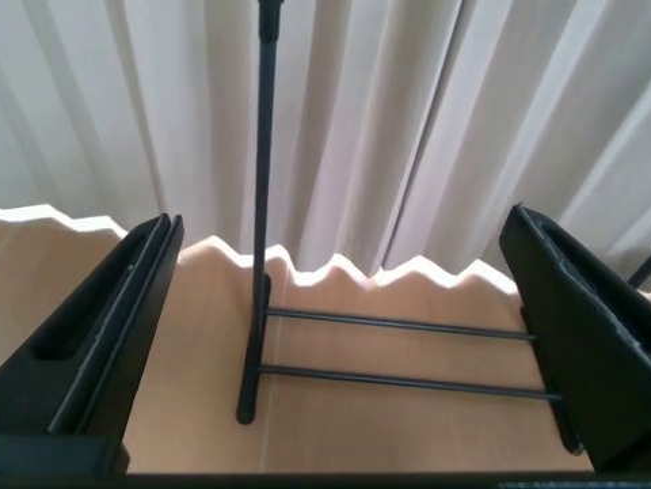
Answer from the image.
nearer of the spot at pixel 480,453 and the spot at pixel 305,314 ... the spot at pixel 480,453
depth to the spot at pixel 23,105 ... 101.1 centimeters
the spot at pixel 282,147 depth estimate ... 102.7 centimeters
farther of the spot at pixel 484,432 and the spot at pixel 18,193 ... the spot at pixel 18,193
measured distance the spot at pixel 610,200 to the spot at pixel 305,314 ... 84.2 centimeters
